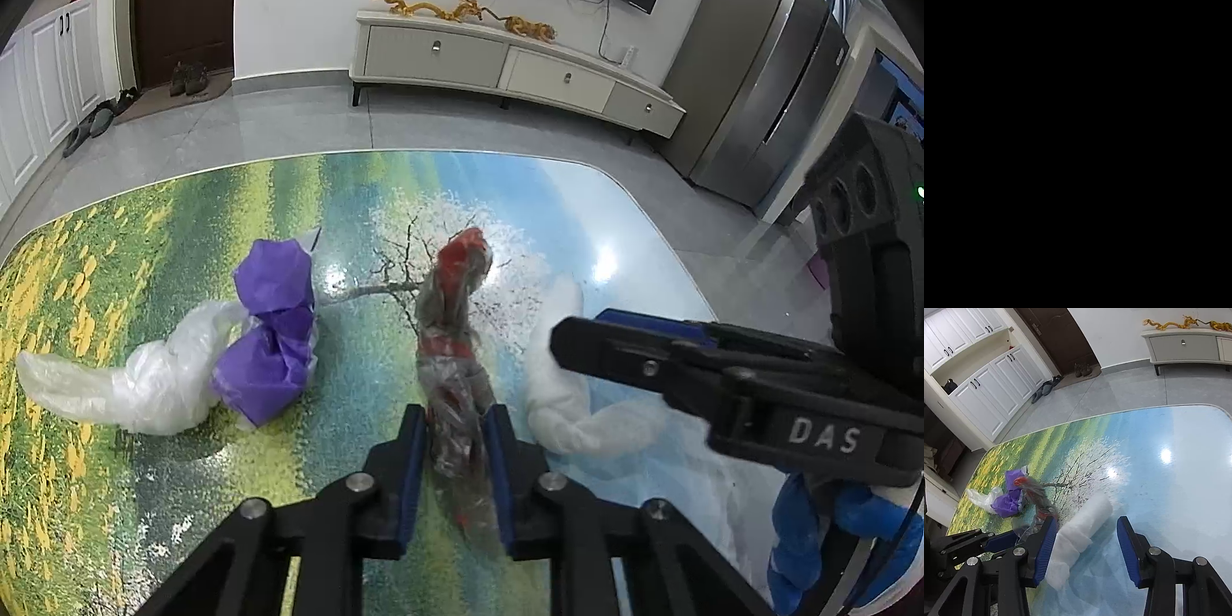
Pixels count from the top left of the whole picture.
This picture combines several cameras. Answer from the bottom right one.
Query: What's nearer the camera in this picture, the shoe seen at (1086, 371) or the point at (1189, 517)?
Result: The point at (1189, 517).
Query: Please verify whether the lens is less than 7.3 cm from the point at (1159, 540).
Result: Nope.
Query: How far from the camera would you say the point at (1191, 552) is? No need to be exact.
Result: About 9 cm.
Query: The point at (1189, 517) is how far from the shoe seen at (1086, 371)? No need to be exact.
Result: About 225 cm.
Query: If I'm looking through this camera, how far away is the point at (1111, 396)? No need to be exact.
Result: About 127 cm.
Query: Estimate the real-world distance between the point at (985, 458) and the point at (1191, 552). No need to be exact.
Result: About 52 cm.
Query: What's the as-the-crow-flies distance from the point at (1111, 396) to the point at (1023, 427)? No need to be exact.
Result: About 106 cm.
